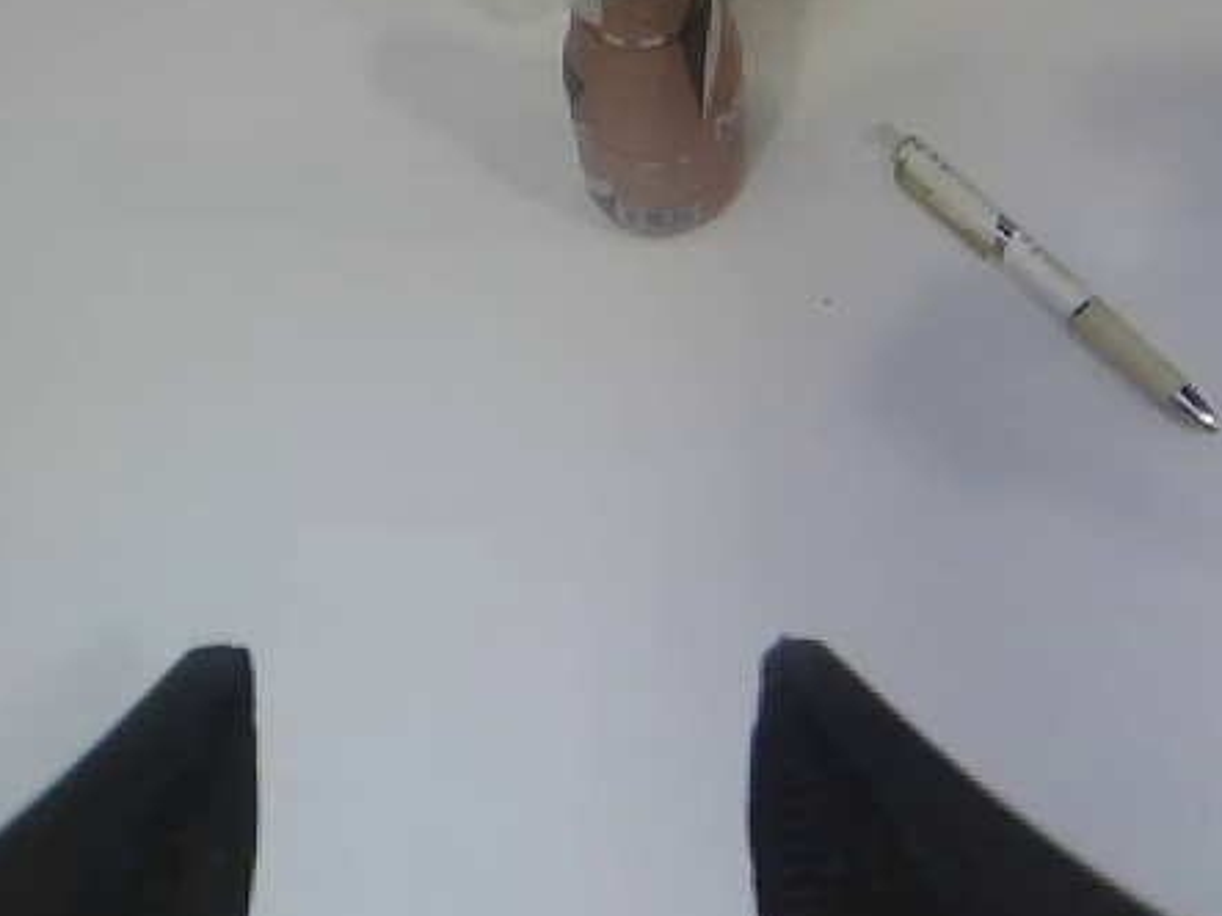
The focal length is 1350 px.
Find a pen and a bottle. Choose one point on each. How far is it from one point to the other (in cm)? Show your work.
Pen: pixel (925, 177), depth ≈ 47.2 cm
Bottle: pixel (655, 62), depth ≈ 40.0 cm
Offset in the image plane ≈ 10.5 cm
Depth offset = 47.2 - 40.0 = 7.2 cm
Distance = √(offset in the image plane² + depth offset²) = √(10.5² + 7.2²) = 12.7 cm
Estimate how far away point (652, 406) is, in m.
0.470
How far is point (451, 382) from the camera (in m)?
0.488
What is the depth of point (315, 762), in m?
0.450
